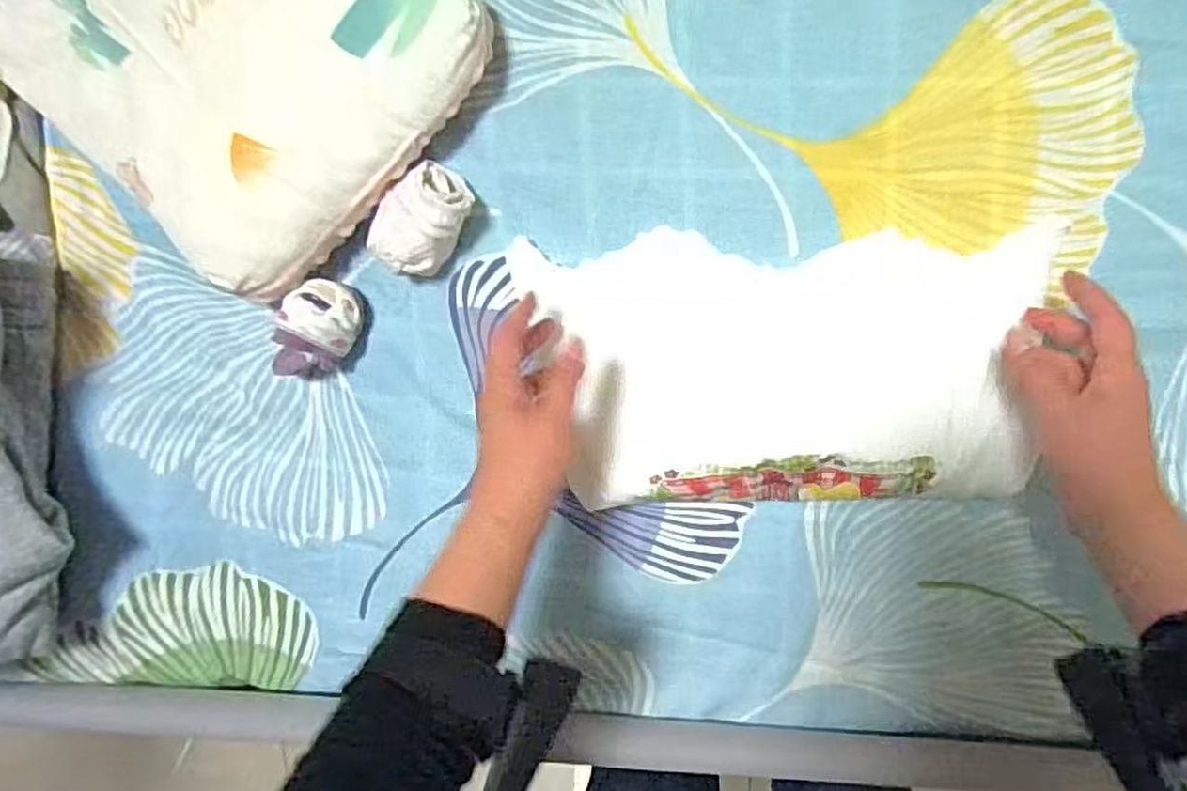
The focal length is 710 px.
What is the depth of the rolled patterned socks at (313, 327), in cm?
50.8
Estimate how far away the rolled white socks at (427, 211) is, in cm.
48.8
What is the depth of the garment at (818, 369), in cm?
47.8
